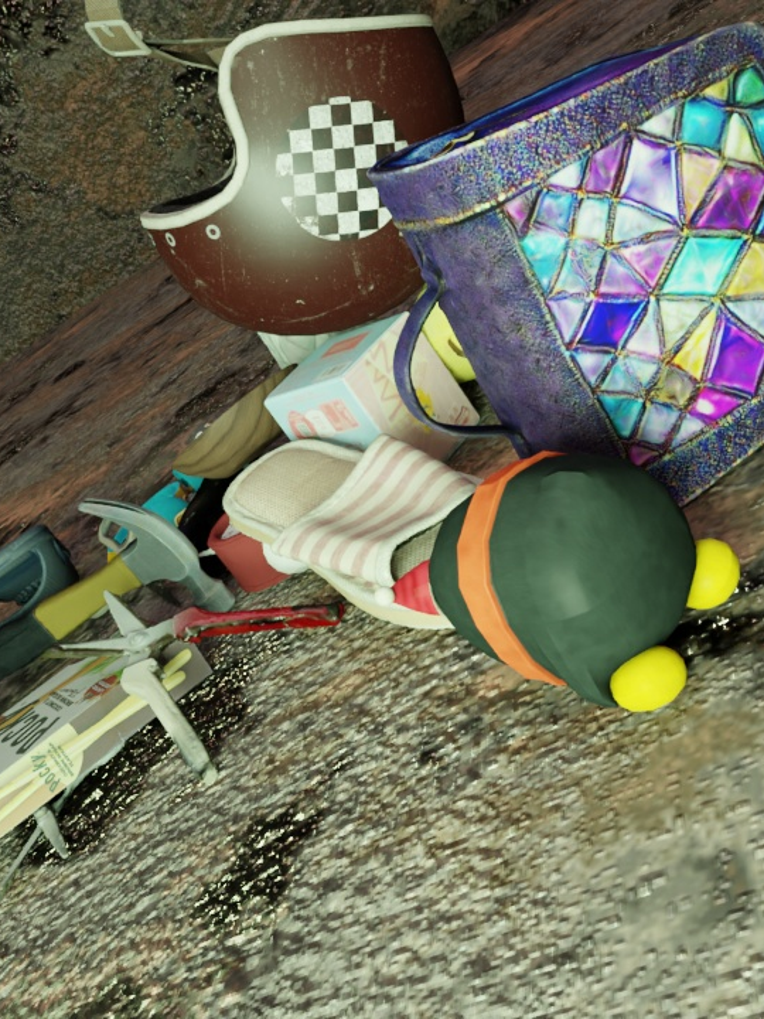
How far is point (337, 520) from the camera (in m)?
0.73
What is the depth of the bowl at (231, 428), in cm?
94.9
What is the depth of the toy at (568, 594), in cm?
54.6
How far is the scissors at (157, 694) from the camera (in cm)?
76.7
